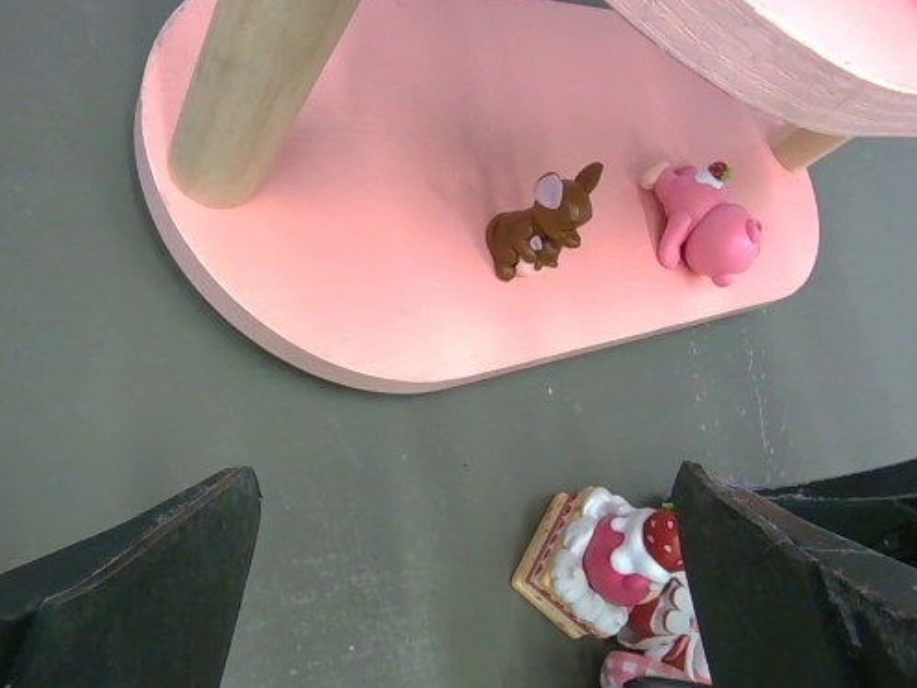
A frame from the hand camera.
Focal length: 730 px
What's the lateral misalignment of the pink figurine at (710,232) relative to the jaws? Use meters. Right by 0.114 m.
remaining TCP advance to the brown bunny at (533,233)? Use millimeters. 142 mm.
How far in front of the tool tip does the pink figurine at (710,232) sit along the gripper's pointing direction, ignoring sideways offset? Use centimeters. 19.2 cm.
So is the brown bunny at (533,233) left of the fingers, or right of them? Right.
